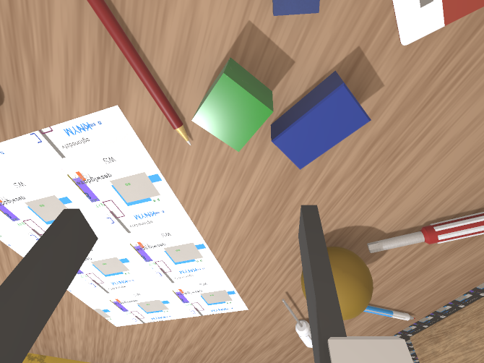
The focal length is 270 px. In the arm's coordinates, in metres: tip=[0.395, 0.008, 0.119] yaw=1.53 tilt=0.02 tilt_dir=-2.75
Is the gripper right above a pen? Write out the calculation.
Pen: pixel (134, 59)
Going straight down, the gripper lands at: (223, 119)
Offset right in the image ~ -0.055 m
Offset up in the image ~ 0.028 m
Image right, in the arm's axes = (cos(yaw), sin(yaw)) = (cos(1.53), sin(1.53)) = (0.041, 0.999)
Image up, in the arm's axes = (-sin(yaw), cos(yaw)) = (-0.999, 0.041)
Move = offset right * image right + offset up * image up = -0.055 * (0.041, 0.999) + 0.028 * (-0.999, 0.041) = (-0.030, -0.054) m
New position = tip + move = (0.395, 0.008) + (-0.030, -0.054) = (0.365, -0.046) m
Length of the move = sqrt((-0.030)**2 + (-0.054)**2) = 0.062 m
Lined up (within 0.02 m)? 0.062 >= 0.02, so no
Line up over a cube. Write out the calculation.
Cube: pixel (235, 106)
Going straight down, the gripper lands at: (223, 119)
Offset right in the image ~ 0.007 m
Offset up in the image ~ 0.007 m
Image right, in the arm's axes = (cos(yaw), sin(yaw)) = (cos(1.53), sin(1.53)) = (0.041, 0.999)
Image up, in the arm's axes = (-sin(yaw), cos(yaw)) = (-0.999, 0.041)
Move = offset right * image right + offset up * image up = 0.007 * (0.041, 0.999) + 0.007 * (-0.999, 0.041) = (-0.007, 0.007) m
New position = tip + move = (0.395, 0.008) + (-0.007, 0.007) = (0.388, 0.015) m
Length of the move = sqrt((-0.007)**2 + 0.007**2) = 0.010 m
Lined up before moving (within 0.02 m)? 0.010 < 0.02, so yes
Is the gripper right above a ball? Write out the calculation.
Ball: pixel (349, 281)
Going straight down, the gripper lands at: (223, 119)
Offset right in the image ~ 0.093 m
Offset up in the image ~ -0.141 m
Image right, in the arm's axes = (cos(yaw), sin(yaw)) = (cos(1.53), sin(1.53)) = (0.041, 0.999)
Image up, in the arm's axes = (-sin(yaw), cos(yaw)) = (-0.999, 0.041)
Move = offset right * image right + offset up * image up = 0.093 * (0.041, 0.999) + (-0.141) * (-0.999, 0.041) = (0.145, 0.087) m
New position = tip + move = (0.395, 0.008) + (0.145, 0.087) = (0.540, 0.095) m
Length of the move = sqrt(0.145**2 + 0.087**2) = 0.169 m
Lined up (within 0.02 m)? 0.169 >= 0.02, so no
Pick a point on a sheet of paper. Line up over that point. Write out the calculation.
Sheet of paper: pixel (126, 217)
Going straight down, the gripper lands at: (223, 119)
Offset right in the image ~ -0.112 m
Offset up in the image ~ -0.113 m
Image right, in the arm's axes = (cos(yaw), sin(yaw)) = (cos(1.53), sin(1.53)) = (0.041, 0.999)
Image up, in the arm's axes = (-sin(yaw), cos(yaw)) = (-0.999, 0.041)
Move = offset right * image right + offset up * image up = -0.112 * (0.041, 0.999) + (-0.113) * (-0.999, 0.041) = (0.108, -0.117) m
New position = tip + move = (0.395, 0.008) + (0.108, -0.117) = (0.503, -0.109) m
Length of the move = sqrt(0.108**2 + (-0.117)**2) = 0.159 m
Lined up before moving (within 0.02 m)? 0.159 >= 0.02, so no
